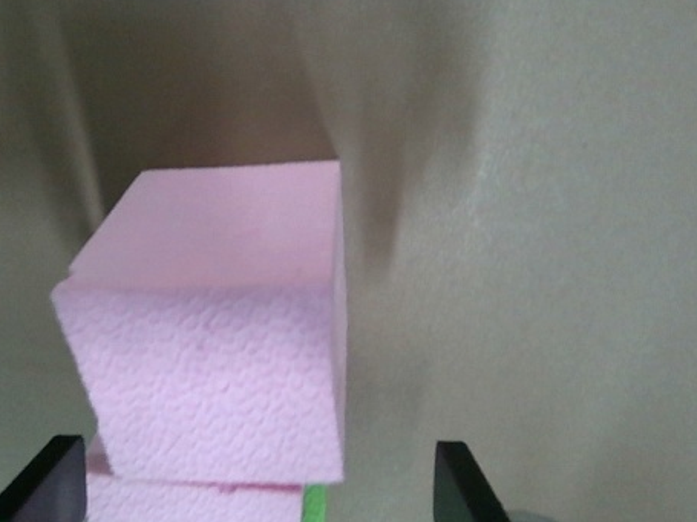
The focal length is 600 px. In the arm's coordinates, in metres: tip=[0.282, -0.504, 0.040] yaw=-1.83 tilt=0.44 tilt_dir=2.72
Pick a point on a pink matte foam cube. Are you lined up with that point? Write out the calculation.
Pink matte foam cube: at (199, 305)
Spot straight below the gripper: (261, 471)
Offset right in the image ≈ -0.007 m
Offset up in the image ≈ 0.066 m
Image right, in the arm's axes = (cos(yaw), sin(yaw)) = (cos(-1.83), sin(-1.83)) = (-0.256, -0.967)
Image up, in the arm's axes = (-sin(yaw), cos(yaw)) = (0.967, -0.256)
Move = offset right × image right + offset up × image up = -0.007 × (-0.256, -0.967) + 0.066 × (0.967, -0.256) = (0.066, -0.010) m
New position = tip + move = (0.282, -0.504) + (0.066, -0.010) = (0.348, -0.514) m
Distance to move = √(0.066² + (-0.010)²) = 0.067 m
Lined up (within 0.02 m)? 0.067 ≥ 0.02, so no
